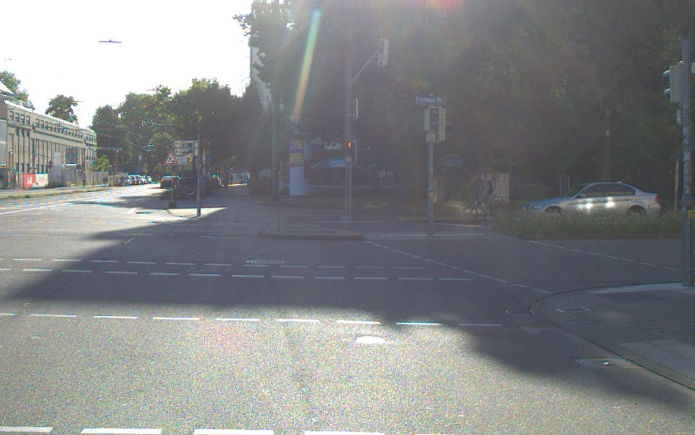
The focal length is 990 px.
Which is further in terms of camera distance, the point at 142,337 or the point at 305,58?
the point at 305,58

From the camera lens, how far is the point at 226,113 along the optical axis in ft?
247

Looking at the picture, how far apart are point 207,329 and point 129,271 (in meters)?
6.25

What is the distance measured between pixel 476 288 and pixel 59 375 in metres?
8.50

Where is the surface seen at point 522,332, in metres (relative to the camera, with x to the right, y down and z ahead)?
(1.90, 1.18, 11.00)

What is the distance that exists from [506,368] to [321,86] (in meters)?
38.1

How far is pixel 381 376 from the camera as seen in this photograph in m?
8.19

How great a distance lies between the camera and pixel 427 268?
1799 cm

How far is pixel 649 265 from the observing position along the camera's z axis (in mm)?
19037

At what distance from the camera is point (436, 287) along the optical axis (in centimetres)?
1515

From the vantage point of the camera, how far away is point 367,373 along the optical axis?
326 inches

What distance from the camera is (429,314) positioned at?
40.2ft

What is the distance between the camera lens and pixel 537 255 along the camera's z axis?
2059 cm

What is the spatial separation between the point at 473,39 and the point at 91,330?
3539 centimetres

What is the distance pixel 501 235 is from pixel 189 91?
5650 centimetres

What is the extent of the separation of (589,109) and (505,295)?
3943cm

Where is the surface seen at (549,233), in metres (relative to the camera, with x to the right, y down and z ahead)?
(4.95, 0.37, 24.76)

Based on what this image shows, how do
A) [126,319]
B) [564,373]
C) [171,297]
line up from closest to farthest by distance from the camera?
[564,373] → [126,319] → [171,297]

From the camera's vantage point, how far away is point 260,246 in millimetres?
22127

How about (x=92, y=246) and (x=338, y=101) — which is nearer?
(x=92, y=246)

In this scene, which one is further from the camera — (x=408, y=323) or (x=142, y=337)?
(x=408, y=323)

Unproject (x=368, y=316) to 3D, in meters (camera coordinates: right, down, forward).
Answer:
(0.25, 1.12, 11.90)

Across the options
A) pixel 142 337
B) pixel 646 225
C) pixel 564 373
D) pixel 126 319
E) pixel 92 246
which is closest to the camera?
pixel 564 373
